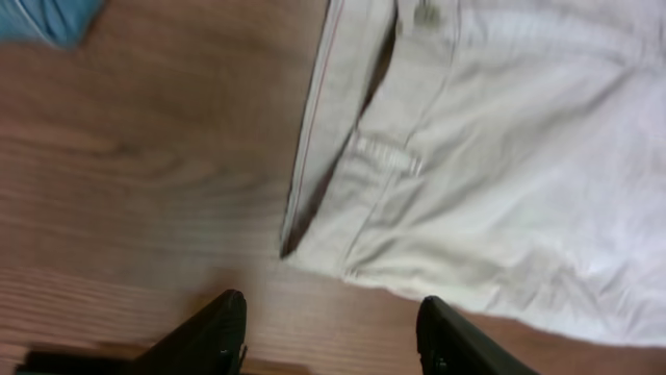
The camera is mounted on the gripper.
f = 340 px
Suppose the light blue garment at <52, 21> gets nudged to the left in the picture; would it end up more centred?
A) no
B) yes
Answer: A
If the light blue garment at <52, 21> were knocked straight sideways toward the farther of the photo's left and right edges, which edge would it head for, left or right?
A) right
B) left
Answer: A
